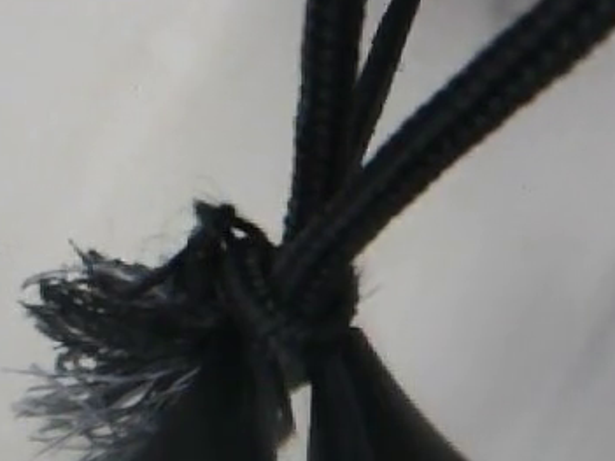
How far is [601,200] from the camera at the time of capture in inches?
9.27

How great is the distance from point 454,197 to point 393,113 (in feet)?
0.116

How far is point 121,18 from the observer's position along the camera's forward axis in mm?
343

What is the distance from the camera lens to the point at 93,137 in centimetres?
33.9

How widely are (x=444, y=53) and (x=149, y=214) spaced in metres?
0.124

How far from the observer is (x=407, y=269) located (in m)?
0.261

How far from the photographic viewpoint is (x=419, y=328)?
256 mm

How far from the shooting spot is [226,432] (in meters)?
0.085

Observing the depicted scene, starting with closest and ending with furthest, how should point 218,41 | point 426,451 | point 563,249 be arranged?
point 426,451 < point 563,249 < point 218,41

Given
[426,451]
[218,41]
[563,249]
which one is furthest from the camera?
[218,41]

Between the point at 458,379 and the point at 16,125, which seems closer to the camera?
the point at 458,379

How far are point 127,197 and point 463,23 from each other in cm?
14.2

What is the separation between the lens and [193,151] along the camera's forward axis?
0.312 m

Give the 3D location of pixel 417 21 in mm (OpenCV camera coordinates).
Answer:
(35, -66, 271)

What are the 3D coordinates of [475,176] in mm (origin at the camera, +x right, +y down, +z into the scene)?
(50, -16, 256)

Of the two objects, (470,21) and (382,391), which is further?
(470,21)

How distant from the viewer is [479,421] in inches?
9.52

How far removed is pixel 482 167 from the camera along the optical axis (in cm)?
25.5

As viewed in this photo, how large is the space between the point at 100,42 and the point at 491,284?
19.4 cm

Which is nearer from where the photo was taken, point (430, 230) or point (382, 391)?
point (382, 391)

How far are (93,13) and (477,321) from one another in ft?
0.685

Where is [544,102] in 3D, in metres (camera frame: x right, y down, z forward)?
(0.068, -0.037, 0.247)

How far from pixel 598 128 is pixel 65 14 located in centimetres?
22.9
